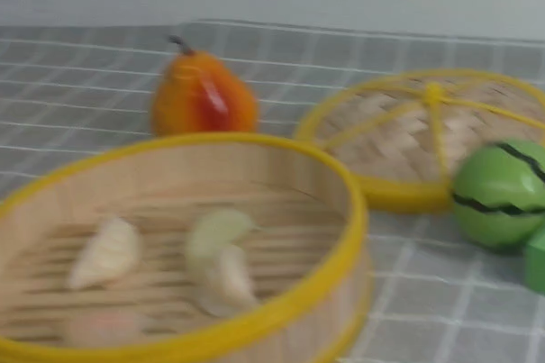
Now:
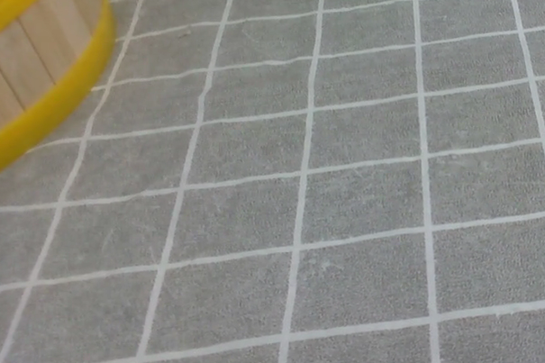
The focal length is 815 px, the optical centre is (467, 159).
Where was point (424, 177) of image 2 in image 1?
out of view
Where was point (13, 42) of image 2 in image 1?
[302, 325]
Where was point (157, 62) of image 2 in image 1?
[396, 348]
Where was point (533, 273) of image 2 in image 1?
out of view
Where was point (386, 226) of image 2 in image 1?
out of view
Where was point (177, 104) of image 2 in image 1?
out of view
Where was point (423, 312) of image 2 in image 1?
out of view
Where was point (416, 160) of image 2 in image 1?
out of view
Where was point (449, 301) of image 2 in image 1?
out of view
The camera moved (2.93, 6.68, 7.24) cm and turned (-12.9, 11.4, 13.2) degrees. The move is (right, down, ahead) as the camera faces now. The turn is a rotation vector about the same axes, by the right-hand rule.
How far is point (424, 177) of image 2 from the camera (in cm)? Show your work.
Match in image 1: out of view, so can't triangulate
Depth: about 31.8 cm
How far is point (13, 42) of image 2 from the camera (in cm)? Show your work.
Match in image 1: (302, 325)
Lens distortion: small
Without the rotation = (302, 325) rotated by (12.9, -11.4, -13.2) degrees = (155, 198)
Parallax in y = 198 - 42 = 156 px
Pixels from centre = 198 - 159 = 39 px
Depth = (focal length * move down - pixels from centre * move ahead) / parallax = (815 * 6.68 - 39 * 7.24) / 156 = (5444.2 - 282.36) / 156 = 5161.84 / 156 = 33.1 cm
